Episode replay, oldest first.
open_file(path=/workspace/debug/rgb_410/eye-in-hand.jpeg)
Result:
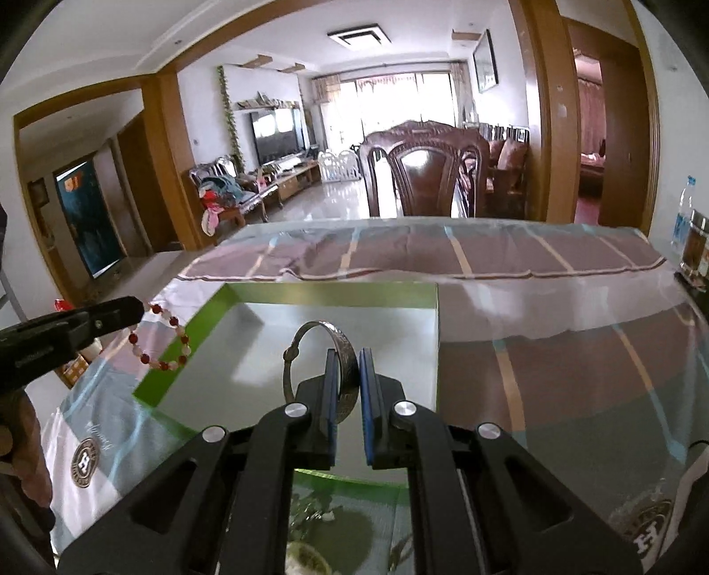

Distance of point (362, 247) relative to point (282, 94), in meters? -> Looks like 5.21 metres.
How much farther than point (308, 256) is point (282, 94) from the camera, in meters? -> My estimate is 3.56 metres.
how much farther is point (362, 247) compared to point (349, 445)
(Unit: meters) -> Point (362, 247) sits 0.32 metres further back.
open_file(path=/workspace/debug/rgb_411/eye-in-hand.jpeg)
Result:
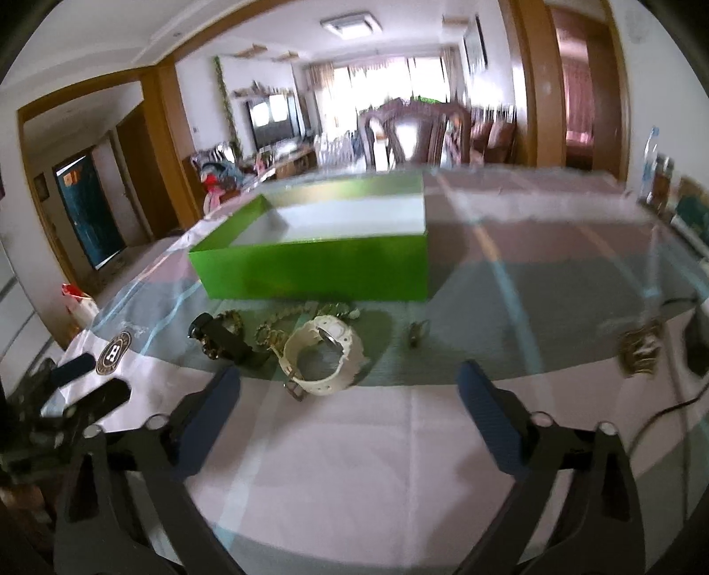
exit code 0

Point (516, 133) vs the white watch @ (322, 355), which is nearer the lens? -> The white watch @ (322, 355) is the nearer one.
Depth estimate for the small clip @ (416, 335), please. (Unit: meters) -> About 0.23 metres.
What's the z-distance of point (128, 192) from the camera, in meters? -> Roughly 2.95 metres.
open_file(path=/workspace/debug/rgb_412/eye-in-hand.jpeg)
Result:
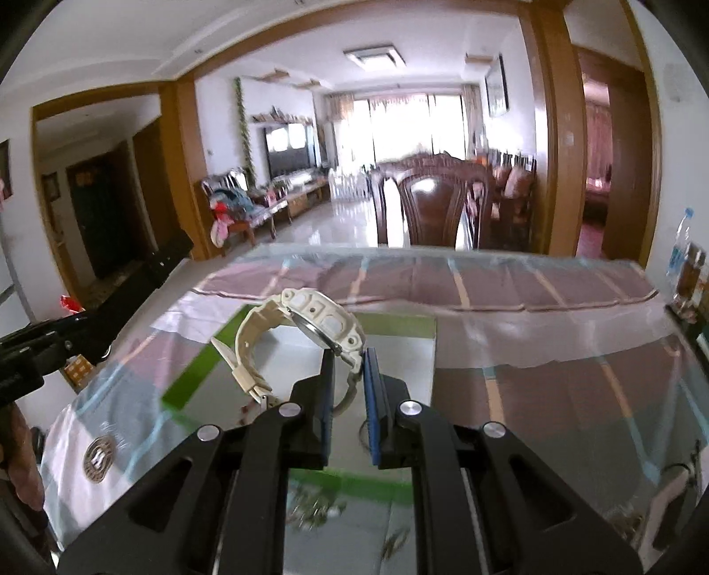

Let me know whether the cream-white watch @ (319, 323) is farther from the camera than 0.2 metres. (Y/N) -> N
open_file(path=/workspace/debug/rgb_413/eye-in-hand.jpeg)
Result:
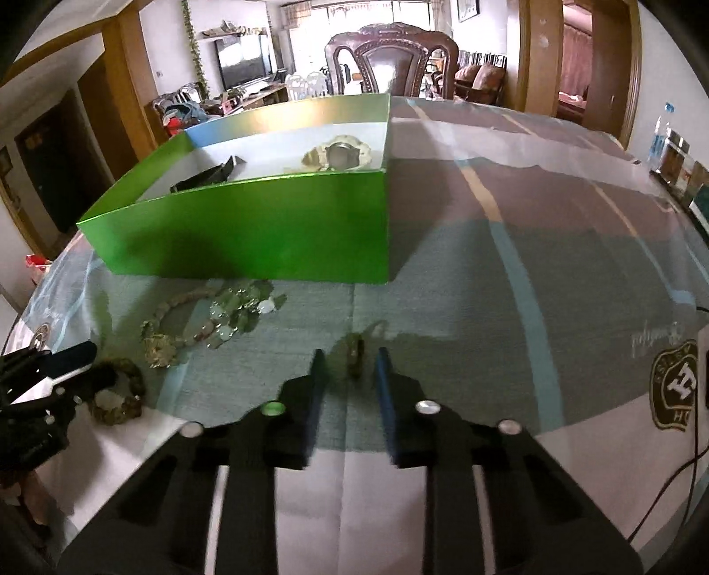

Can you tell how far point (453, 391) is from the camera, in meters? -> About 0.12 metres from the camera.
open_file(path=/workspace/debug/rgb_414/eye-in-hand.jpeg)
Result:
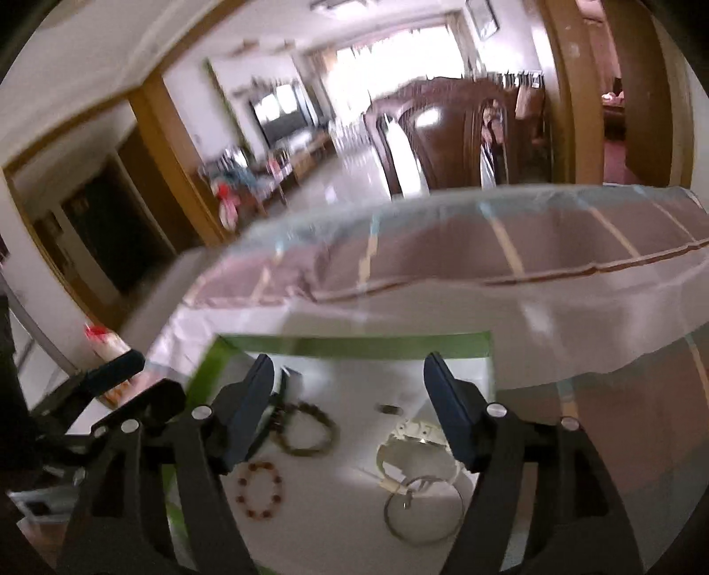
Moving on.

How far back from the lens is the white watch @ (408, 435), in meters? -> Looks like 0.17 metres.
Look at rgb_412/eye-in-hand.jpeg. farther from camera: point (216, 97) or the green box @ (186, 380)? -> That would be point (216, 97).
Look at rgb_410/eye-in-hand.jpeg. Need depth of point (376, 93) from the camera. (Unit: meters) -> Close to 4.65 metres.
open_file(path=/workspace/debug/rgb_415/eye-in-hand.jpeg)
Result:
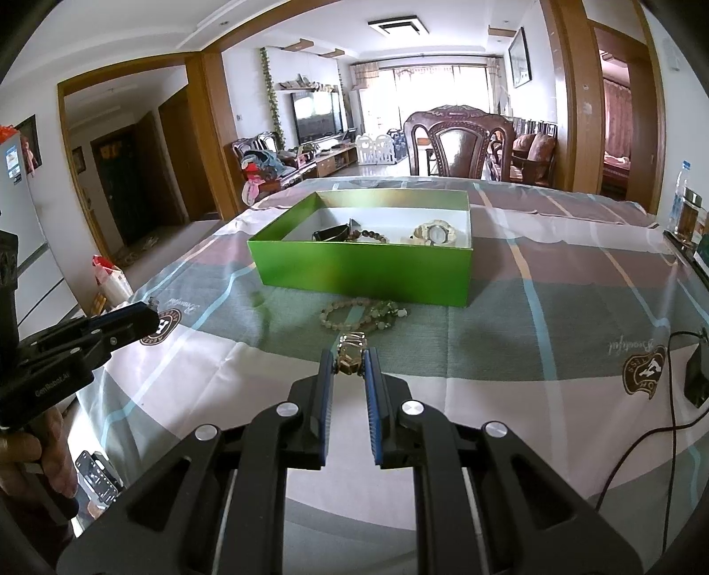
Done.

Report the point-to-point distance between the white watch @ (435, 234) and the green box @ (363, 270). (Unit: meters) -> That's roughly 0.15 metres.
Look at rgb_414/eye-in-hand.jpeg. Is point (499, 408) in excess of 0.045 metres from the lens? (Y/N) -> Y
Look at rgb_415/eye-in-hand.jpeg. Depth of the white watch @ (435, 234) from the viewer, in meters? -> The depth is 0.39 metres.
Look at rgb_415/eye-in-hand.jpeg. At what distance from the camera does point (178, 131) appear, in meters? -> The camera is 2.83 metres from point (178, 131).
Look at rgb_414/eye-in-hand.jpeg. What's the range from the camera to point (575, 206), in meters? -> Roughly 0.33 metres.
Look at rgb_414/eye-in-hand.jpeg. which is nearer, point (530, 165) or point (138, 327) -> Point (530, 165) is in front.
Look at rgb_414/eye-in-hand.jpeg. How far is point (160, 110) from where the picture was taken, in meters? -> Approximately 1.98 metres.
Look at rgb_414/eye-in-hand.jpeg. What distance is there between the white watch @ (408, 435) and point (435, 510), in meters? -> approx 0.07 metres
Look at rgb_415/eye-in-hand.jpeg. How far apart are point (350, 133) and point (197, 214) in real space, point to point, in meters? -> roughly 3.57 metres
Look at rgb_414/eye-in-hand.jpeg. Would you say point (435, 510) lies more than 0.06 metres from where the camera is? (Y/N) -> Y
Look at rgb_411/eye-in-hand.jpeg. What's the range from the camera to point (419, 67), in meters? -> About 4.14 metres.
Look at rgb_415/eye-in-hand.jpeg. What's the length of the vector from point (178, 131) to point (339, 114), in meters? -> They're about 3.33 metres apart.
